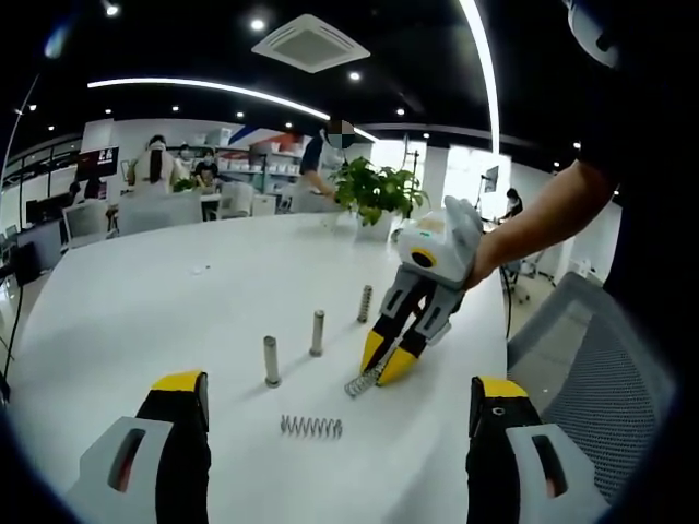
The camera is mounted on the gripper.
Operator: Is the point at <227, 372> out past 11 cm from the camera? Return a boolean.
Robot: True
Operator: Which of the point at <369, 273> or the point at <312, 124> is the shorter distance from the camera?
Robot: Should be the point at <369, 273>.
Operator: Which is nearest the camera out of the point at <243, 206> and the point at <502, 352>?
Robot: It looks like the point at <502, 352> is nearer.
Operator: whether the point at <327, 321> is farther from the viewer than the point at <380, 395>
Return a boolean.
Robot: True
Operator: What's the as-the-crow-flies distance from the point at <327, 321> to the point at <502, 352>?
Robot: Just about 28.1 cm.
Operator: Any idea how far the point at <243, 206> is from the point at <312, 124>?
Robot: Best guess: 368.7 cm.
Operator: What's the spatial distance between the point at <380, 395> and the point at <369, 273>?
Robot: Around 35.5 cm, point to point.
